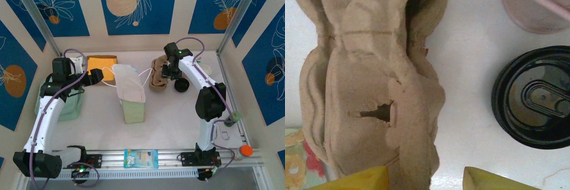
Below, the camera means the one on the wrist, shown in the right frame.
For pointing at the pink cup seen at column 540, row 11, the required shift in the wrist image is up.
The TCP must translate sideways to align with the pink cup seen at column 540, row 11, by 84 mm right.
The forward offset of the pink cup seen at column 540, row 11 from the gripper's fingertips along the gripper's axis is 88 mm.
